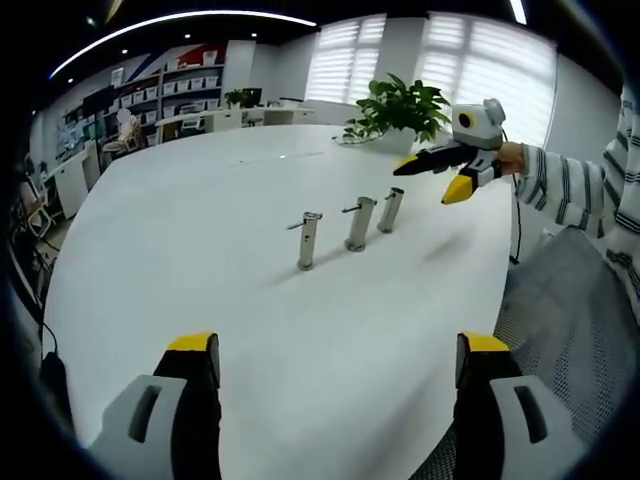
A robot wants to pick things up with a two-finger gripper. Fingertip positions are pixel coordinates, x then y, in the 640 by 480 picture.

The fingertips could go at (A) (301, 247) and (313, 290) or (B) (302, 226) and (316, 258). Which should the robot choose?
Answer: B

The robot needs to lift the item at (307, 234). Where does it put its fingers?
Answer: [[299, 228], [314, 256]]

